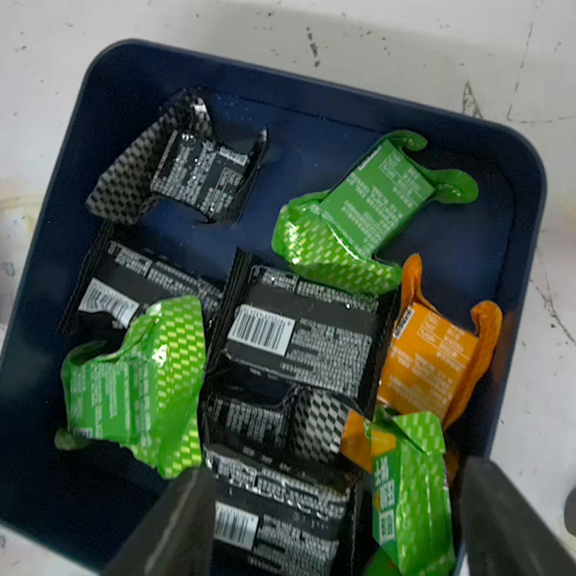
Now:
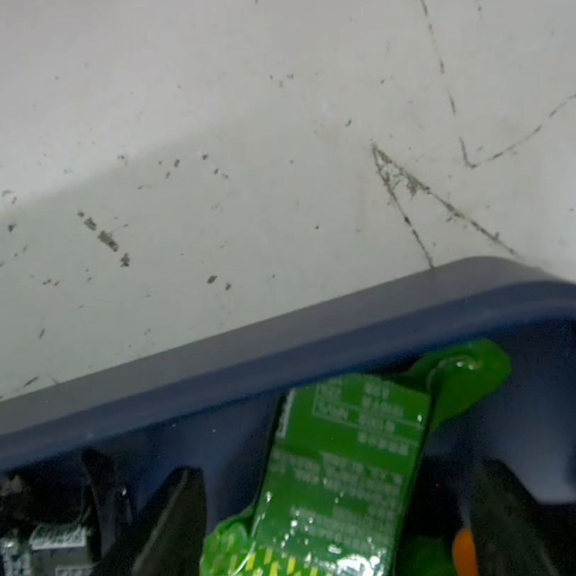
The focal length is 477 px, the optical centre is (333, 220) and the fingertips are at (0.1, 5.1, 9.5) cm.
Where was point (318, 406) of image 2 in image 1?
[383, 165]
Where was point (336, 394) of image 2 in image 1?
[394, 165]
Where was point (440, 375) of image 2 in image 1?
[443, 187]
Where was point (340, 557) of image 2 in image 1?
[355, 234]
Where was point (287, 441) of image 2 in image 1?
[361, 172]
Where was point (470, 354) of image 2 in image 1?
[462, 185]
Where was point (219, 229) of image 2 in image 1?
[371, 76]
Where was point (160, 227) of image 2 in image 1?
[343, 58]
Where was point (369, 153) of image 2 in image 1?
[464, 84]
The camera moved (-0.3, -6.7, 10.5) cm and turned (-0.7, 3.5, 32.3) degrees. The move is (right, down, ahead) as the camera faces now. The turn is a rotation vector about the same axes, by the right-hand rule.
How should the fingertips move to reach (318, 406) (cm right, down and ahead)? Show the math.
Same point in image 1: (383, 165)
Lens distortion: small
With the camera's turn undone = (383, 165) rotated by (0.7, -3.5, -32.3) degrees = (317, 149)
Disparity in y = 149 − 406 = -257 px
Pixels from centre = 149 − 220 = -71 px
Depth = (focal length × move down − pixels from centre × move ahead) ÷ disparity = (477 × (-6.7) − (-71) × 10.5) ÷ (-257) = (-3195.9 − (-745.5)) ÷ (-257) = -2450.4 ÷ (-257) = 9.5 cm
Right of the camera ≈ -0.3 cm
Down from the camera ≈ 3.5 cm
From the fingertips = (right, down, depth) − fingertips = (-0.3, 3.5, 9.5) − (0.1, 5.1, 9.5) = (-0.4, -1.6, 0.0) cm
Is that point where the fingertips would close? maybe
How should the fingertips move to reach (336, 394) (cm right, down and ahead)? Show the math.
Same point in image 1: (394, 165)
Lens distortion: small
With the camera's turn undone = (394, 165) rotated by (0.7, -3.5, -32.3) degrees = (326, 144)
Disparity in y = 144 − 394 = -250 px
Pixels from centre = 144 − 220 = -76 px
Depth = (focal length × move down − pixels from centre × move ahead) ÷ disparity = (477 × (-6.7) − (-76) × 10.5) ÷ (-250) = (-3195.9 − (-798)) ÷ (-250) = -2397.9 ÷ (-250) = 9.6 cm
Right of the camera ≈ 0.1 cm
Down from the camera ≈ 3.3 cm
From the fingertips = (right, down, depth) − fingertips = (0.1, 3.3, 9.6) − (0.1, 5.1, 9.5) = (0.0, -1.8, 0.1) cm
Is that point where the fingertips would close? maybe
